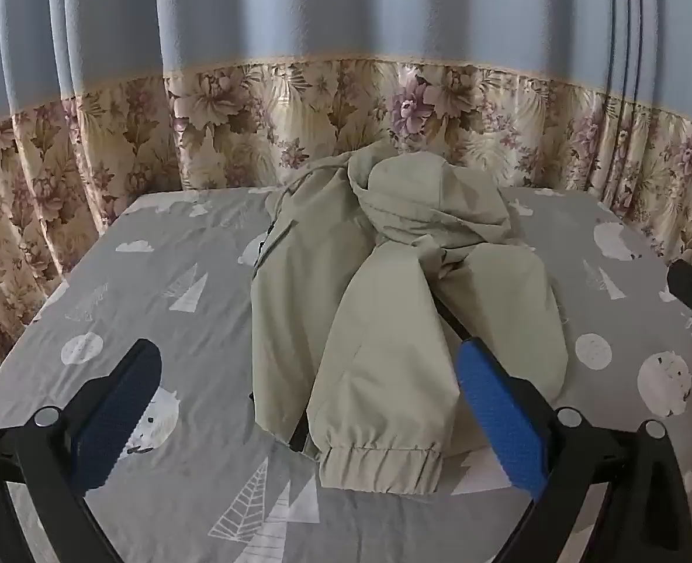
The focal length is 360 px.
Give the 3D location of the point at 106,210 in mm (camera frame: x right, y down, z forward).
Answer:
(-494, -138, 620)

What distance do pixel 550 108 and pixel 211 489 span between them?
95.5cm

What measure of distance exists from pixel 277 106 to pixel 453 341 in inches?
20.08

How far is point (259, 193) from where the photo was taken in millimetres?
660

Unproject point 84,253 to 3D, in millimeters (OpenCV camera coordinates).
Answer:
(-689, -58, 774)

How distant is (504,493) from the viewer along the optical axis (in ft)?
0.783

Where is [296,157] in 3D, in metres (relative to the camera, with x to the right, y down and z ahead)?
(-0.092, -0.236, 0.655)

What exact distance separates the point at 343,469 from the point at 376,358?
0.092 meters

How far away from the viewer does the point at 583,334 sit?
36.9cm

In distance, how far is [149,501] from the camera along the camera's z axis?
221mm

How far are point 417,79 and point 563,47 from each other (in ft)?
1.269

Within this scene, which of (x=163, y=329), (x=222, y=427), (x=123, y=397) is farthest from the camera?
(x=163, y=329)

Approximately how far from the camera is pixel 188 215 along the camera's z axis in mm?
593

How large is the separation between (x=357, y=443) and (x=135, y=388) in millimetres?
174

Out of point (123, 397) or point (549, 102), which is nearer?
point (123, 397)

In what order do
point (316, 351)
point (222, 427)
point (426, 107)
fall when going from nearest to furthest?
1. point (222, 427)
2. point (316, 351)
3. point (426, 107)

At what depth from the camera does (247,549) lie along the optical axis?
0.671 feet

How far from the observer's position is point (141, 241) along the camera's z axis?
1.707 feet

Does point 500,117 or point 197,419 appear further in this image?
point 500,117

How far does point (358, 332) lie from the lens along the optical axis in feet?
1.035

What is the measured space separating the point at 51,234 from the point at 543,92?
1.165m

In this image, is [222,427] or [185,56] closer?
[222,427]

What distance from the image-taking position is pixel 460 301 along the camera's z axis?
36.2 cm
